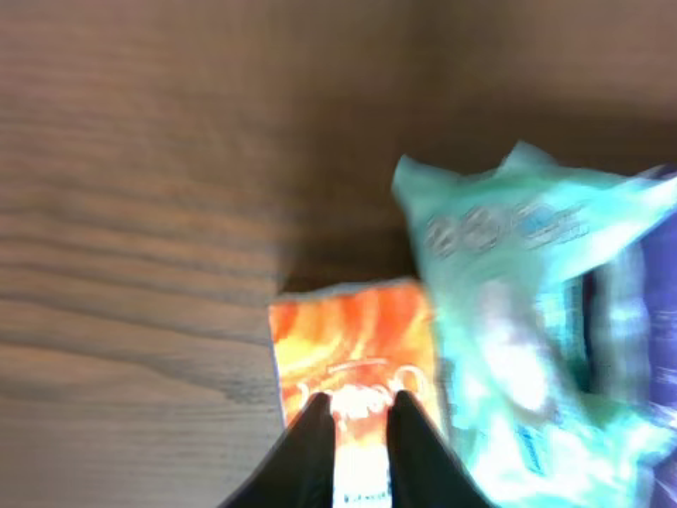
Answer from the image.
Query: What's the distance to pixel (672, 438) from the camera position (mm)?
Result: I'd estimate 118 millimetres.
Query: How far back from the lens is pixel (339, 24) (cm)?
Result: 17.0 centimetres.
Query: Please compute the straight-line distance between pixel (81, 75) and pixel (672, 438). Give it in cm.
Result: Just about 22.5 centimetres.
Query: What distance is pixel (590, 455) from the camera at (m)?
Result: About 0.126 metres from the camera.
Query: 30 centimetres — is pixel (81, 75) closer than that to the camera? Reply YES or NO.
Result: YES
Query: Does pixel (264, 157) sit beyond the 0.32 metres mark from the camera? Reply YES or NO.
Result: NO
